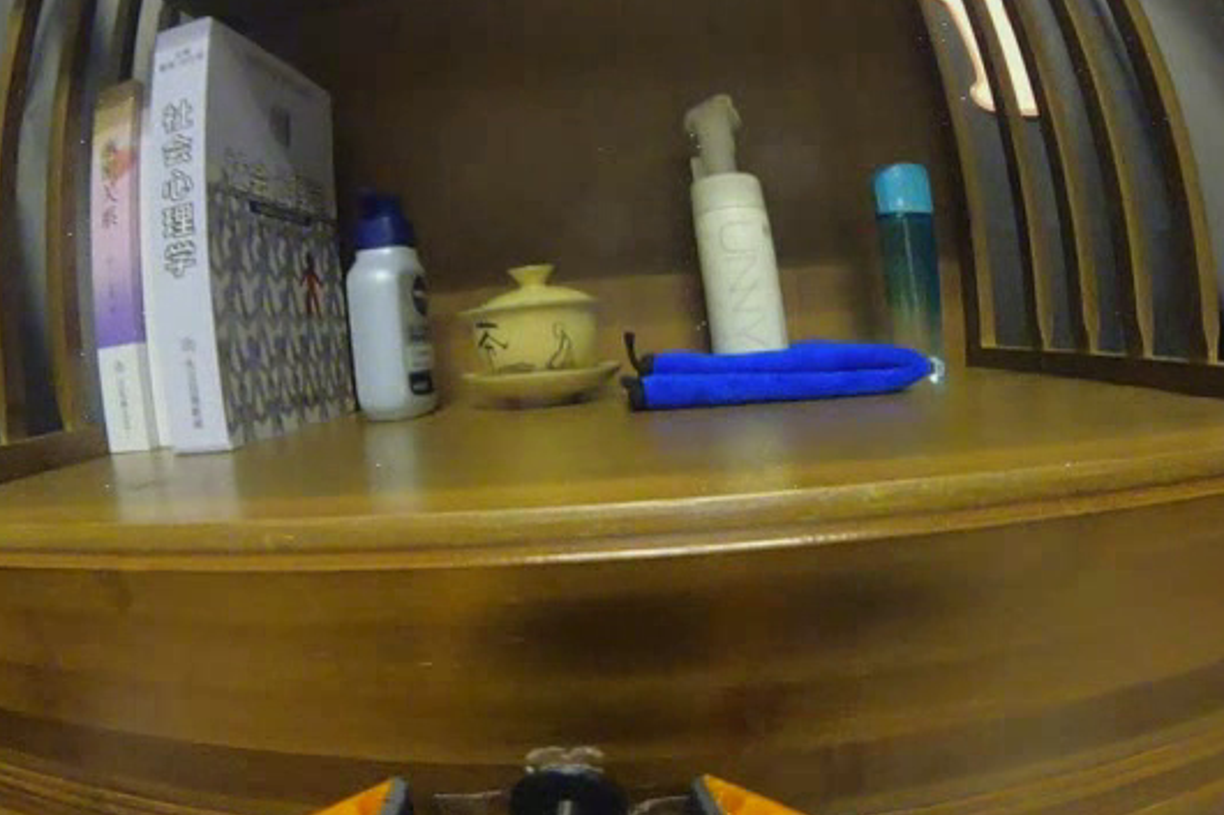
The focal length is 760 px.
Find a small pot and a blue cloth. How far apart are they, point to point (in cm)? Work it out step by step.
Small pot: at (530, 329), depth: about 37.5 cm
Blue cloth: at (816, 368), depth: about 32.7 cm
Offset in the image plane: about 13.4 cm
Depth offset = 37.5 - 32.7 = 4.8 cm
Total distance = sqrt(offset in the image plane^2 + depth offset^2) = sqrt(13.4^2 + 4.8^2) = 14.2 cm
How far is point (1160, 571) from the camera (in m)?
0.14
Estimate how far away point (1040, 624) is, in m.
0.15
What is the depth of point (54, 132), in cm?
30.1
